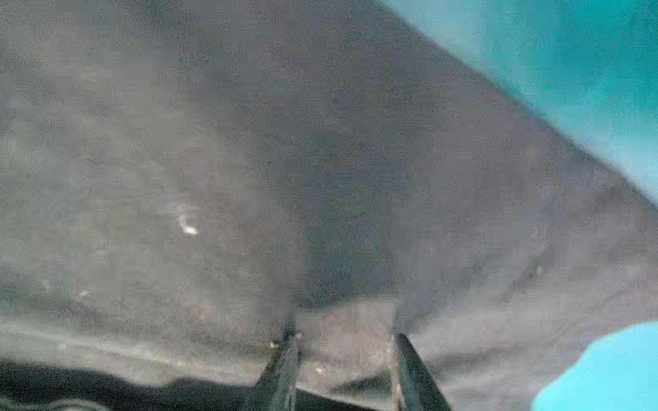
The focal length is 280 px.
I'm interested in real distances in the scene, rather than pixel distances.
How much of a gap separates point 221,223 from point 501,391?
0.17m

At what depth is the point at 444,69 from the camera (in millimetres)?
65

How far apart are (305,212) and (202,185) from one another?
0.03 meters

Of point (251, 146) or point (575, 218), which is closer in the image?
point (251, 146)

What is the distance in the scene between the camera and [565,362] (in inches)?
5.56

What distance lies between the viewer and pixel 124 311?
8.1cm

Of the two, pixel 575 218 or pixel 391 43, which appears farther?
pixel 575 218

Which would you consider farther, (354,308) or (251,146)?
(354,308)

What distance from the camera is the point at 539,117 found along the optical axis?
75mm

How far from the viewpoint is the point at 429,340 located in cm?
11.7

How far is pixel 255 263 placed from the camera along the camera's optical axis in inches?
3.24

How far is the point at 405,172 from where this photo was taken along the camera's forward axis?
3.08 inches

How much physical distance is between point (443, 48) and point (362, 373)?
10.6cm

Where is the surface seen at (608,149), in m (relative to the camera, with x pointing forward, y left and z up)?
(0.082, -0.085, 0.016)

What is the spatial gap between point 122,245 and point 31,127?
0.095ft

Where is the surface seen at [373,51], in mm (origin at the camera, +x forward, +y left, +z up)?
(61, -10, 32)

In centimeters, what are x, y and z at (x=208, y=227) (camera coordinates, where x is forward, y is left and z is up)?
(7.5, 3.1, -0.5)

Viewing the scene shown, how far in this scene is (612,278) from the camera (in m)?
0.11

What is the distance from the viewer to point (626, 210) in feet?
0.32

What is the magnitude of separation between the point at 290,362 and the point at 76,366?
6.4 centimetres

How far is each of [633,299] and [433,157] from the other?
0.12 m
